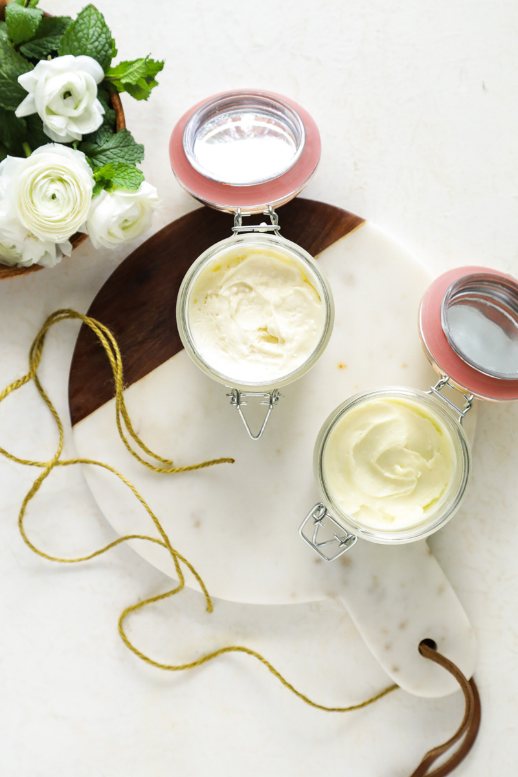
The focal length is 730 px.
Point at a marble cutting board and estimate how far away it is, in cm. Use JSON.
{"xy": [275, 465], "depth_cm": 43.8}
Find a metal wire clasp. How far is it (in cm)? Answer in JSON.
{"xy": [320, 529], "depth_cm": 43.6}
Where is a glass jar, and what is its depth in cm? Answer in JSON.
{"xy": [247, 183], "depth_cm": 40.8}
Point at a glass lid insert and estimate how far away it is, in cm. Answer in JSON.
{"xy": [244, 138], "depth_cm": 42.7}
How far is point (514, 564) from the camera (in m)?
0.453
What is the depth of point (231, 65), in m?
0.462
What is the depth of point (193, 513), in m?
0.439
